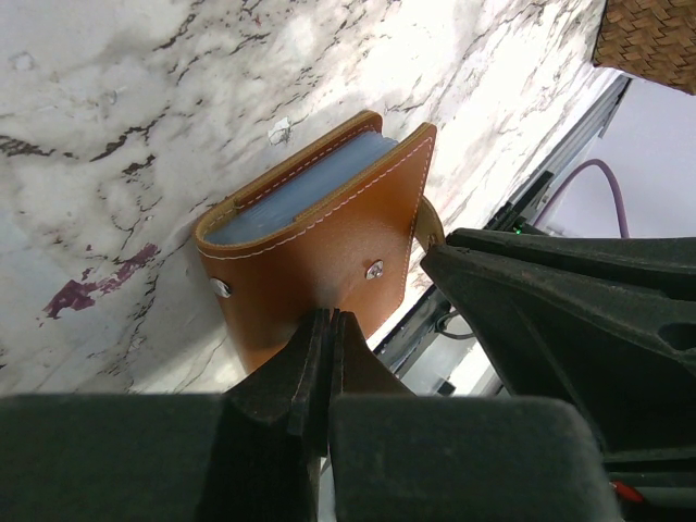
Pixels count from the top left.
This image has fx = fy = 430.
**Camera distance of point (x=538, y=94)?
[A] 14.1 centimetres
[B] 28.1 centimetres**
B

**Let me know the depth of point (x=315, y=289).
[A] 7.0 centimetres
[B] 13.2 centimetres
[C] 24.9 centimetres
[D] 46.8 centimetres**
B

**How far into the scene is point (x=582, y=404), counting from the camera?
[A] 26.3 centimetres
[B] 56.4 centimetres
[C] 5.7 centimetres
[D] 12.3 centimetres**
D

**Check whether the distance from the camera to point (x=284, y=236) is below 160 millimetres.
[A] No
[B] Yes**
B

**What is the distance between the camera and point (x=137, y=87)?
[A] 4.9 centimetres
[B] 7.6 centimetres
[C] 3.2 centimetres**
B

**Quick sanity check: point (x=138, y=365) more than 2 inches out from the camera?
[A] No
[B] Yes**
B

